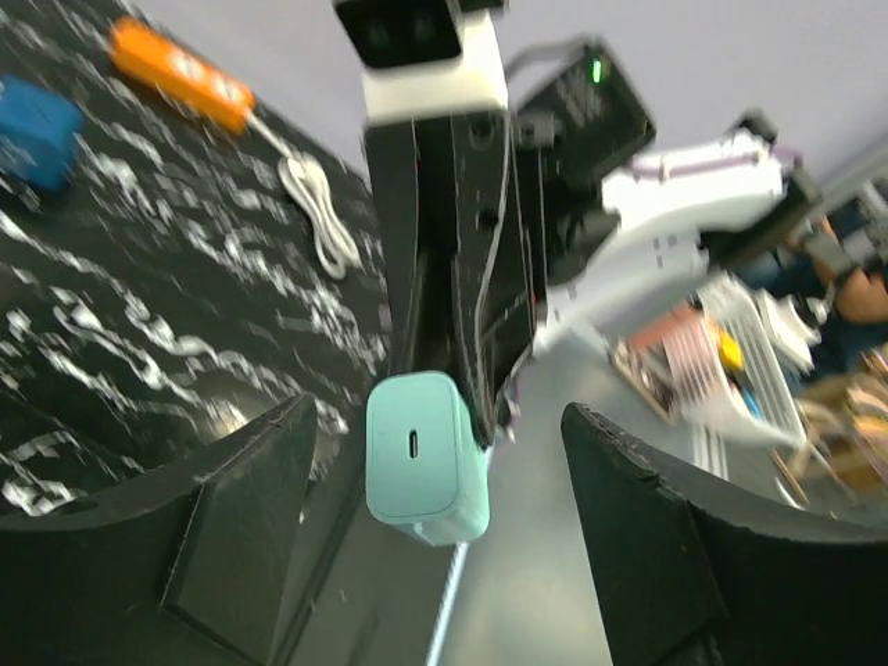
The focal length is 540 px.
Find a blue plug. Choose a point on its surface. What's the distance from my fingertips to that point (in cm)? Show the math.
Where the fingertips would meet: at (439, 408), depth ≈ 14.9 cm
Blue plug: at (42, 124), depth ≈ 48.2 cm
Ahead = object depth − fingertip depth = 48.2 − 14.9 = 33.3 cm
Right of the fingertips ≈ -36.2 cm
Down from the fingertips ≈ -21.2 cm
Distance = √(ahead² + right² + down²) = √(33.3² + (-36.2)² + (-21.2)²) = 53.6 cm
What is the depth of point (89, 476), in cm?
41.8
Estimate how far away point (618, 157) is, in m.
0.281
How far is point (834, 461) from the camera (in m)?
2.936
